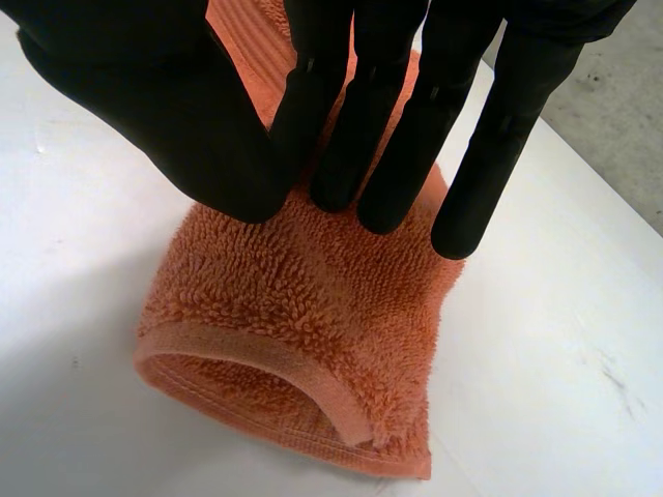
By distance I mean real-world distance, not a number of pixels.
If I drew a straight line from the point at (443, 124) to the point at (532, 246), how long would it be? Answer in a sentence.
The segment joining the point at (443, 124) and the point at (532, 246) has a length of 230 mm.
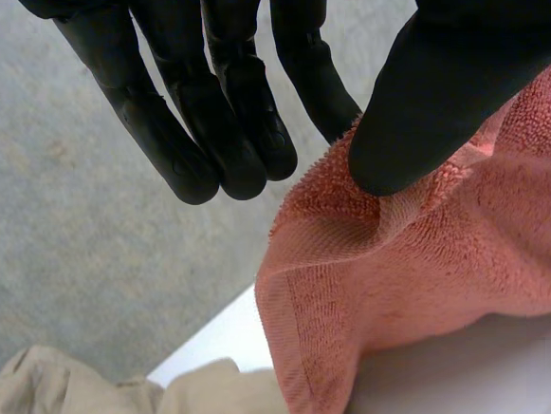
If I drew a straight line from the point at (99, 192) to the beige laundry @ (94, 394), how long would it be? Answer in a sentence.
The segment joining the point at (99, 192) and the beige laundry @ (94, 394) has a length of 338 mm.
